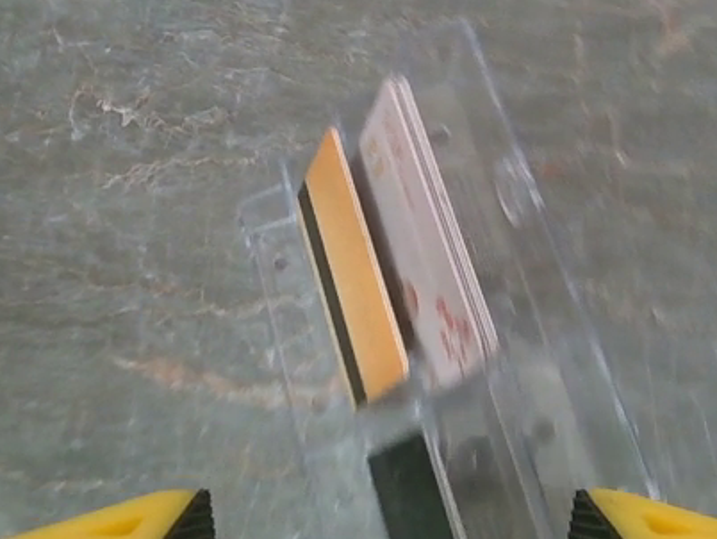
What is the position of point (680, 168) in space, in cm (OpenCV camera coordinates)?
(13.2, -4.1, 27.9)

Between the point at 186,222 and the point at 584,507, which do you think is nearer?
the point at 584,507

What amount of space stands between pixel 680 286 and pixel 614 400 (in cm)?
5.2

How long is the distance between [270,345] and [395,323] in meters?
0.094

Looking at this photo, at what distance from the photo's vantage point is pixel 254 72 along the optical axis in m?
0.327

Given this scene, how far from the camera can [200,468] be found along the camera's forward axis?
0.916ft

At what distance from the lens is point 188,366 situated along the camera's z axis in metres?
0.292

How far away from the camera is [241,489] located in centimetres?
27.4

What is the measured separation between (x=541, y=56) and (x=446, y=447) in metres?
0.185

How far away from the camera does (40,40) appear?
353 mm

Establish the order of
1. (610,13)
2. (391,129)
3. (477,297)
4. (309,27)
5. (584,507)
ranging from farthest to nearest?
(309,27), (610,13), (391,129), (477,297), (584,507)

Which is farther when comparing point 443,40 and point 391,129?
point 443,40

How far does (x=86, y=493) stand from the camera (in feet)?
0.934

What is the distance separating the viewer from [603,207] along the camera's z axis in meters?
0.280

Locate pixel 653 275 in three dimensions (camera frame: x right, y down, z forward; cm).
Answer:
(11.6, 0.3, 26.9)

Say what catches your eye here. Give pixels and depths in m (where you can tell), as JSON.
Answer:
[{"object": "white card", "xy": [427, 220], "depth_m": 0.196}, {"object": "holder", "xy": [525, 354]}, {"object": "tan card", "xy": [355, 265], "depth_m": 0.227}]

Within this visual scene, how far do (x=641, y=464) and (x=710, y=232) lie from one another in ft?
0.313

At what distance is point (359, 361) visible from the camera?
235 millimetres
